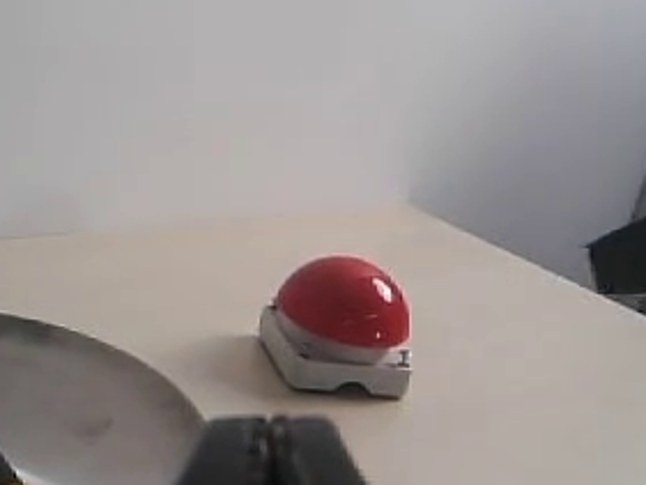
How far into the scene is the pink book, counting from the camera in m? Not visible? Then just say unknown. unknown
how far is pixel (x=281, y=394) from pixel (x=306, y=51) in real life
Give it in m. 0.399 metres
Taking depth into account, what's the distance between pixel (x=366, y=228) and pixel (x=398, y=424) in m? 0.414 metres
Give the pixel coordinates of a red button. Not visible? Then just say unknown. (x=341, y=309)
